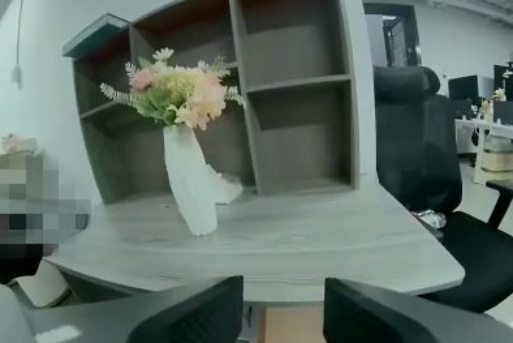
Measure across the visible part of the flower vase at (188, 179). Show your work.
Real size ≈ 7.5 cm
Opposite edges: (169, 184), (210, 175)
Size in the image = √((210 - 169)² + (184 - 175)²) = 42 px
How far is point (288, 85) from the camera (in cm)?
42.4
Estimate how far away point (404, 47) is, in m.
2.49
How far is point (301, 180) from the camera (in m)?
0.61
